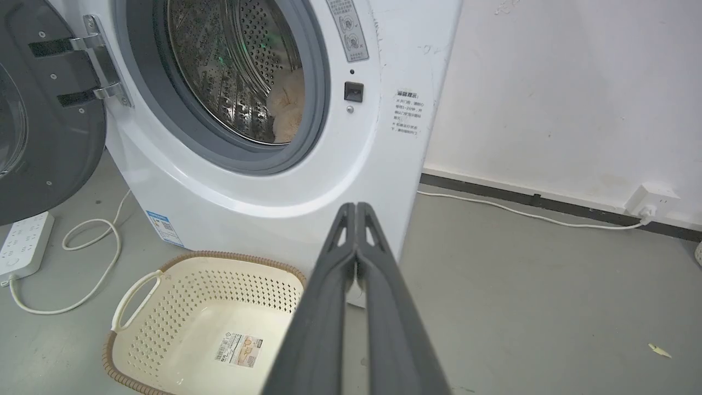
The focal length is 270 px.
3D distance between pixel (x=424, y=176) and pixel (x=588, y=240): 521 millimeters.
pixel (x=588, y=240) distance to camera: 774 millimeters.
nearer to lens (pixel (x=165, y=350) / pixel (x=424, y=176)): Pixel (x=165, y=350).
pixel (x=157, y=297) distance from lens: 489 millimeters.
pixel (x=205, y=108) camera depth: 516 millimeters.
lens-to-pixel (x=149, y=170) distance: 523 millimeters.
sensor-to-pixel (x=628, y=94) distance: 625 millimeters.
